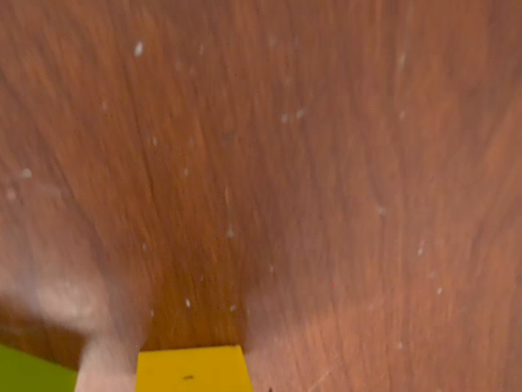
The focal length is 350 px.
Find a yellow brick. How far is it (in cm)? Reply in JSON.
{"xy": [180, 375], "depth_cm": 9.4}
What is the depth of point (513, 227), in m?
0.104
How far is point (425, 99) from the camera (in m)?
0.086
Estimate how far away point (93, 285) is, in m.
0.093
